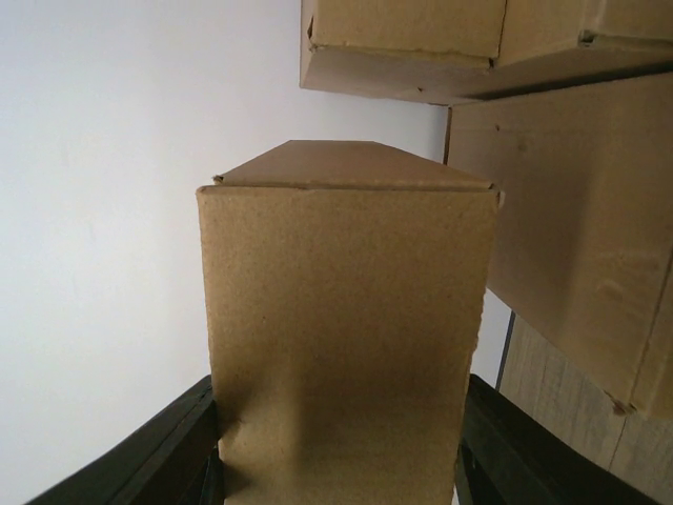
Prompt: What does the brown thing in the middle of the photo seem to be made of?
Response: It seems to be made of cardboard.

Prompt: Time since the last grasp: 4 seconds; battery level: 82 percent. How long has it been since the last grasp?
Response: 4 seconds

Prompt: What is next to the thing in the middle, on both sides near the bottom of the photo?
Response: The black gripper fingers are on both sides of the box.

Prompt: What's the z-distance of the point at x=370, y=201 from the camera?
Response: Roughly 0.075 metres.

Prompt: Could you estimate how far the point at x=23, y=275 is from the camera?
Response: Roughly 0.440 metres.

Prompt: please estimate depth for the point at x=79, y=293
Response: Roughly 0.449 metres.

Prompt: Given 0.1 metres, is the folded brown box at pixel x=347, y=337 nearer the camera than that? Write 1 for yes and 0 for no.
Response: 1

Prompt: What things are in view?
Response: Brown boxes, black gripper fingers, a white wall and a wood-look floor.

